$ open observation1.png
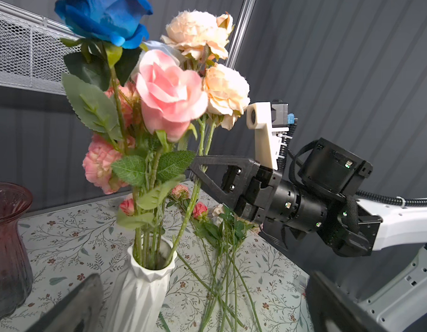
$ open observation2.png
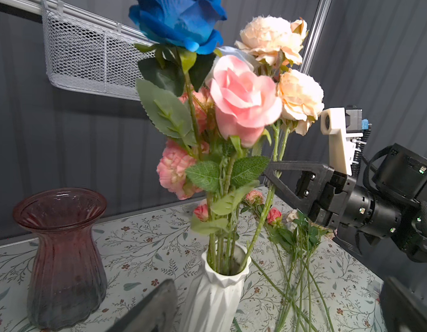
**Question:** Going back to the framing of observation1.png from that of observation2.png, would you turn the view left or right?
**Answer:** right

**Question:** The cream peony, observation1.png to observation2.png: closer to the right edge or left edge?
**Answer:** right edge

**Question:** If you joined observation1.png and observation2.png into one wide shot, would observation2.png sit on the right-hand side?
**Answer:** no

